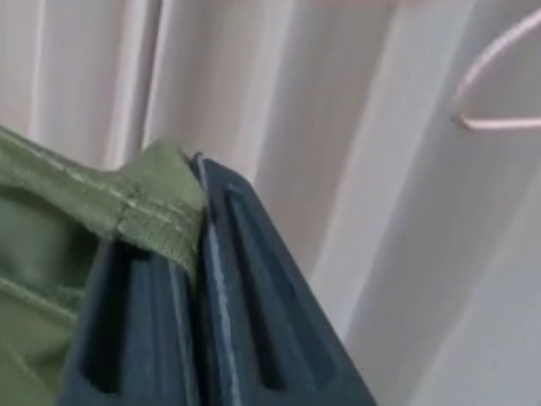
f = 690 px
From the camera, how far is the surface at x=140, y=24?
I'd say 88.4 centimeters.
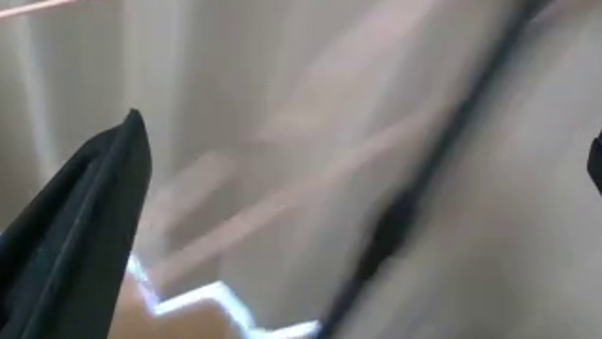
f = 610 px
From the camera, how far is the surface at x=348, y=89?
I'd say 71.7 centimeters.
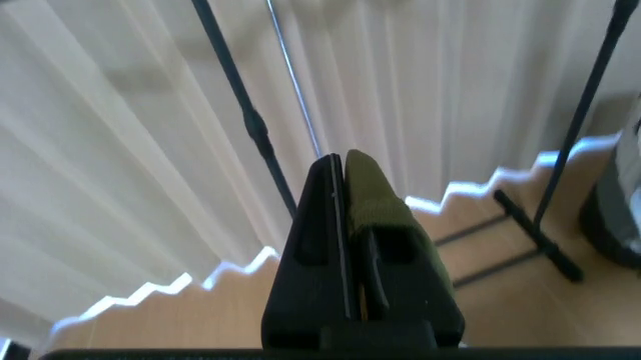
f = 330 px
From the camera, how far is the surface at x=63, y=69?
I'd say 67.6 centimeters.
